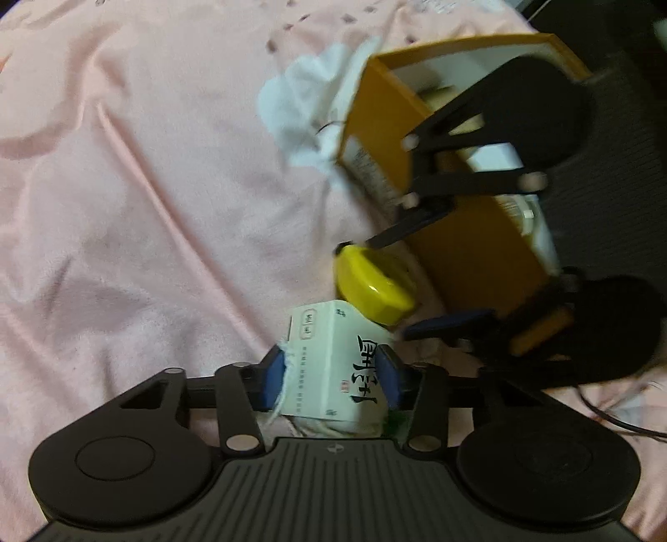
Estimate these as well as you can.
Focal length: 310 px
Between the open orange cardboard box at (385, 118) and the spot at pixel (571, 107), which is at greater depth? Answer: The open orange cardboard box at (385, 118).
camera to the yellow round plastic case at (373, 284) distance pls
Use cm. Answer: Approximately 16.2 cm.
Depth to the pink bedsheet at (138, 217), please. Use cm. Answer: Approximately 13.4 cm.
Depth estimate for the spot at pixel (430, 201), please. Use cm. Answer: Approximately 13.5 cm.
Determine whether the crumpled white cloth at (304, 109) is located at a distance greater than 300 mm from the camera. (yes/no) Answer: No.
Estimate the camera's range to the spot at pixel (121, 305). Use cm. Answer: Approximately 11.2 cm.
